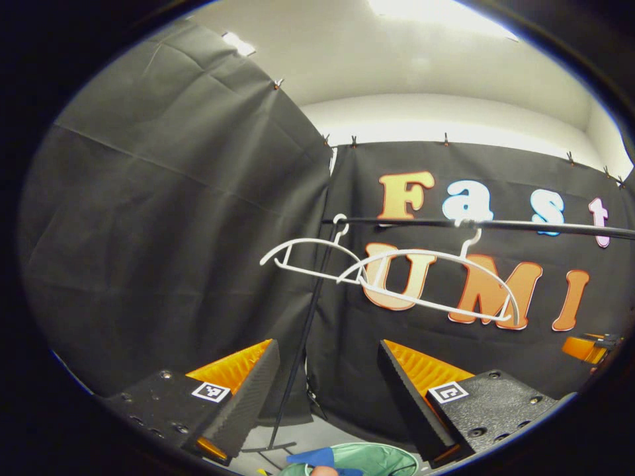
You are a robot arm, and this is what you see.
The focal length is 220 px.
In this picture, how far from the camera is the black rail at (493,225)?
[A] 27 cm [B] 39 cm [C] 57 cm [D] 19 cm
A
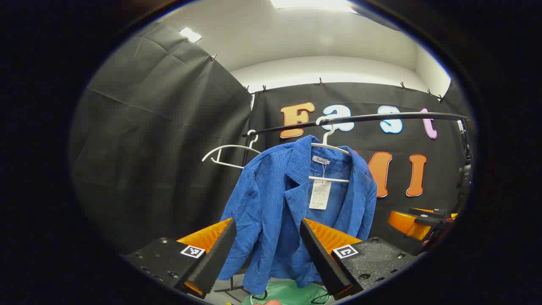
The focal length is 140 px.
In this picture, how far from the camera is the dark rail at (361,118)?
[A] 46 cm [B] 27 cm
B
